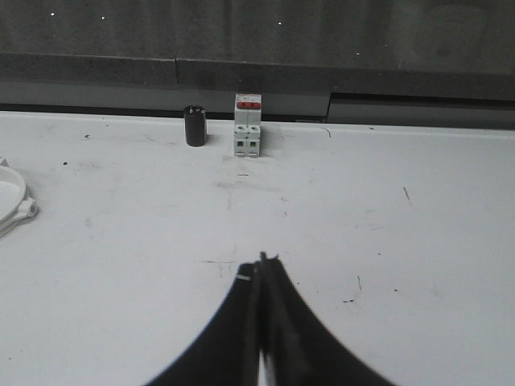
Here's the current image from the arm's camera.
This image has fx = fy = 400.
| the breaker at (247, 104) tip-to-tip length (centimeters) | 8.3 |
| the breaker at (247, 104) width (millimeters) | 35 |
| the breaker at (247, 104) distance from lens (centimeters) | 51.7 |
